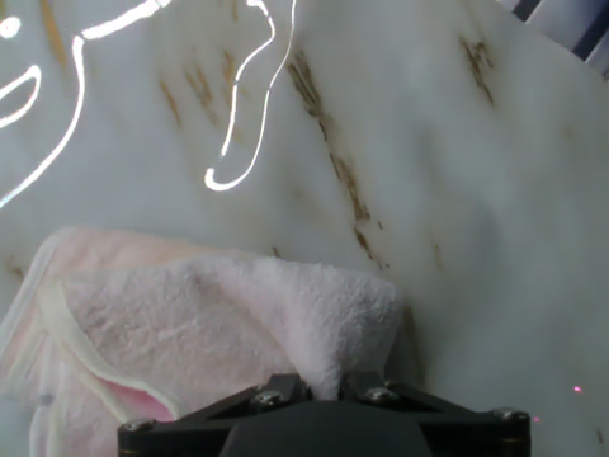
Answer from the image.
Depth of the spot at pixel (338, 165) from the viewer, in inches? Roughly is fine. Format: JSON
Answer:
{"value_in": 12}
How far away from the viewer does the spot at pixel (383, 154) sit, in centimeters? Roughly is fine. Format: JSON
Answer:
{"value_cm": 31}
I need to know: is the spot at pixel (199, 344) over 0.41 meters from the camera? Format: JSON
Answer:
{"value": false}
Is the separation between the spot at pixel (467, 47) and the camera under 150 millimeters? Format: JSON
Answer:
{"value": false}
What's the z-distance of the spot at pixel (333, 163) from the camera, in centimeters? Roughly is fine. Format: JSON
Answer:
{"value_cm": 31}
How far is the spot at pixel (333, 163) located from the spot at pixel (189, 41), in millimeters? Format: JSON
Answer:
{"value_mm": 107}
